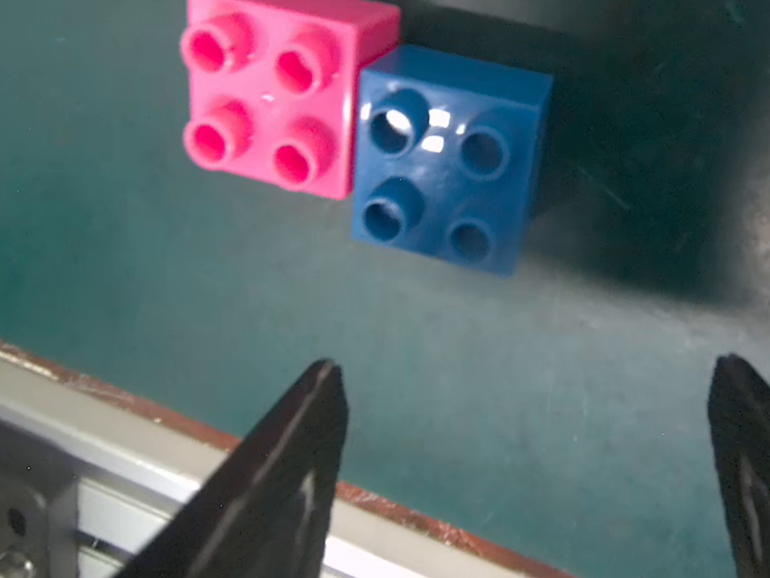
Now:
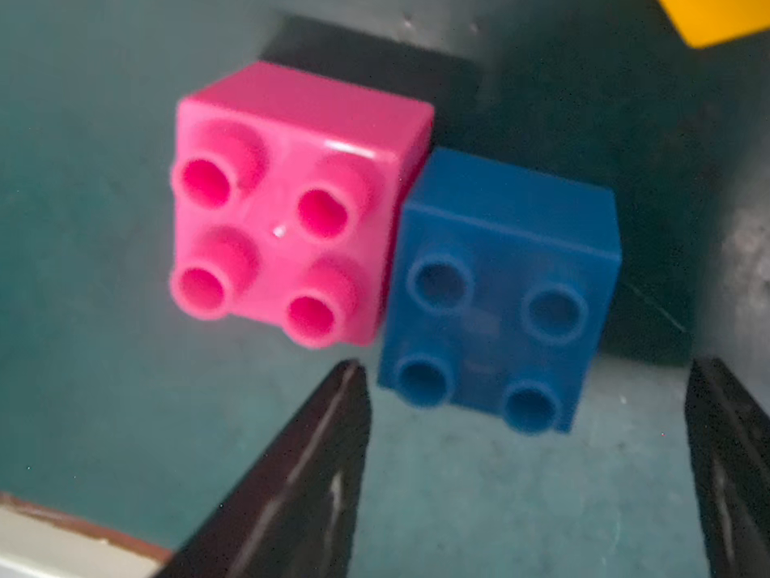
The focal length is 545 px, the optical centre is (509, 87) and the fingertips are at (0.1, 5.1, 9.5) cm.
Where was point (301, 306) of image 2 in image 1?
[283, 155]
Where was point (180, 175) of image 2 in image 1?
[189, 45]
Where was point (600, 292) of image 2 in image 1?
[522, 137]
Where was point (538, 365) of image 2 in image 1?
[474, 202]
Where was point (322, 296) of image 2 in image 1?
[298, 145]
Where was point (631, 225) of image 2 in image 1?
[568, 107]
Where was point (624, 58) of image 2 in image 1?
out of view
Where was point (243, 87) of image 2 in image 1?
out of view
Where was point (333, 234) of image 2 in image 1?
[303, 90]
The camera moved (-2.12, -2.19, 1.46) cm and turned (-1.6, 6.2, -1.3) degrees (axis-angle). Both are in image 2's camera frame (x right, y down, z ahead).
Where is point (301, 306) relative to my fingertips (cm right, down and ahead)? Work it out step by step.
Match in image 1: (283, 155)
Lens distortion: small
Without the rotation = (283, 155) rotated by (1.6, -6.2, 1.3) degrees = (210, 137)
Parallax in y = 137 - 306 = -169 px
Pixels from centre = 137 - 87 = 50 px
Depth = (focal length * move down - pixels from centre * move ahead) / parallax = (545 * (-2.19) - 50 * 1.46) / (-169) = (-1193.55 - 73) / (-169) = -1266.55 / (-169) = 7.5 cm
Right of the camera ~ -2.9 cm
Down from the camera ~ 2.8 cm
From the fingertips = (right, down, depth) - fingertips = (-2.9, 2.8, 7.5) - (0.1, 5.1, 9.5) = (-3.0, -2.3, -2.0) cm
Would closing now pinch that exact spot? no
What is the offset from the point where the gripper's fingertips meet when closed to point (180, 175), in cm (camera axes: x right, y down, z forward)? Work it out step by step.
Match in image 1: (189, 45)
Lens distortion: small
Without the rotation = (189, 45) rotated by (1.6, -6.2, 1.3) degrees = (104, 17)
Parallax in y = 17 - 175 = -158 px
Pixels from centre = 17 - 87 = -70 px
Depth = (focal length * move down - pixels from centre * move ahead) / parallax = (545 * (-2.19) - (-70) * 1.46) / (-158) = (-1193.55 - (-102.2)) / (-158) = -1091.35 / (-158) = 6.9 cm
Right of the camera = (x - centre x) * depth / focal length = (180 - 509) * 6.9 / 545 = -4.2 cm
Down from the camera = (y - centre y) * depth / focal length = (175 - 87) * 6.9 / 545 = 1.1 cm
From the fingertips = (right, down, depth) - fingertips = (-4.2, 1.1, 6.9) - (0.1, 5.1, 9.5) = (-4.3, -4.0, -2.6) cm
Would closing now pinch that exact spot? no
